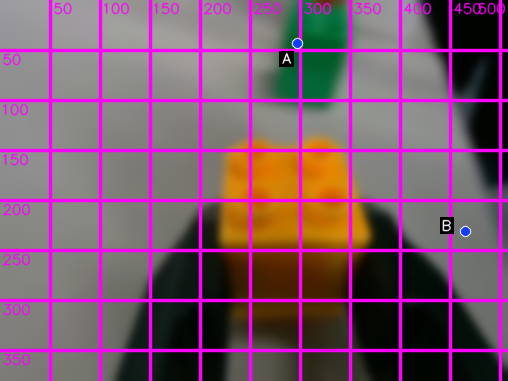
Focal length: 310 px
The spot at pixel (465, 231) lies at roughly 4 in from the camera.
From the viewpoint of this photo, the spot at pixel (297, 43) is 5 in away.
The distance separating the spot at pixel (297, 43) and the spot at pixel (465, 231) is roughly 4 in.
